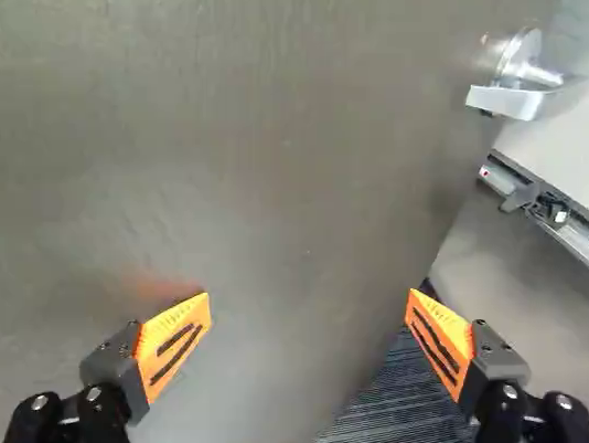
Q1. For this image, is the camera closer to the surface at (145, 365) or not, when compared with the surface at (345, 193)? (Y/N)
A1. Y

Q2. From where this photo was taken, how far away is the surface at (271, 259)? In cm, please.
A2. 21.1

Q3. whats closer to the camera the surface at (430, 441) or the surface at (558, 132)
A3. surface at (558, 132)

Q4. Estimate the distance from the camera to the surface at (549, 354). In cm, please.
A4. 74.8

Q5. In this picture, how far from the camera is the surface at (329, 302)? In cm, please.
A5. 31.8

